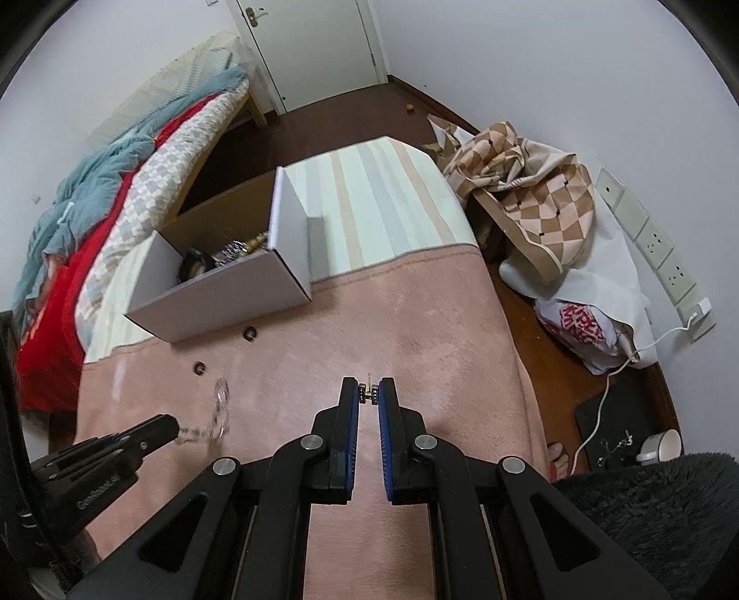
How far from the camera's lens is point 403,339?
0.679 ft

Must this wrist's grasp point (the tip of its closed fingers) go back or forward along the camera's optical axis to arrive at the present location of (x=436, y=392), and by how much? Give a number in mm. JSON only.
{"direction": "forward", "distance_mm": 53}

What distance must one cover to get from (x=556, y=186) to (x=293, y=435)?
2.266ft

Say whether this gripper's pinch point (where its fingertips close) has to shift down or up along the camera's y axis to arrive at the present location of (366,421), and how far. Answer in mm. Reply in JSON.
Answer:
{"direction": "down", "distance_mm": 37}

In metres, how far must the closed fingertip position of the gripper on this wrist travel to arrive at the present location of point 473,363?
0.092

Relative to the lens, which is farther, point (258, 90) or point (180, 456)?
point (258, 90)

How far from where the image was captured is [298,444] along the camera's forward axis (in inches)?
2.90

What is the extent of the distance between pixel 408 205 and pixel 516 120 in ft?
2.671

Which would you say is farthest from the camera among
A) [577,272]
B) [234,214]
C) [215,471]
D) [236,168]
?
[236,168]

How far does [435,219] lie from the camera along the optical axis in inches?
10.14

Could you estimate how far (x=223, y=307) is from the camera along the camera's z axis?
8.76 inches

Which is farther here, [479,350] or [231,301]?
[231,301]

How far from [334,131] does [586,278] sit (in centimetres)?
147.8

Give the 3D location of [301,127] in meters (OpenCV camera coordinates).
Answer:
(-0.432, -1.222, 1.538)

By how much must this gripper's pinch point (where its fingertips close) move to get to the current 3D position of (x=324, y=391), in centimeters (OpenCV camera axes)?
(-3.2, 1.9, 7.1)

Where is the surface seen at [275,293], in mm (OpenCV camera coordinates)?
(-74, -16, 222)

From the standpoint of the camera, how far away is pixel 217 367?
0.756 feet

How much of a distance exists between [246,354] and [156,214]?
1.896 feet

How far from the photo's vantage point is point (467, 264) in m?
0.227

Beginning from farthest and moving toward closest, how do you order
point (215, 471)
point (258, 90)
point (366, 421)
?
point (258, 90), point (366, 421), point (215, 471)

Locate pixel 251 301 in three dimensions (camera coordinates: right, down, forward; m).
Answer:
(-0.097, -0.011, 0.223)

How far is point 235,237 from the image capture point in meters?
0.298

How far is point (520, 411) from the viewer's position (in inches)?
6.42

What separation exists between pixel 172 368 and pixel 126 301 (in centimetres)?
20.9

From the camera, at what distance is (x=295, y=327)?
232mm

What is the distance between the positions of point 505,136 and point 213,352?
0.738 metres

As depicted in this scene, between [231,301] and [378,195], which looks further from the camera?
[378,195]
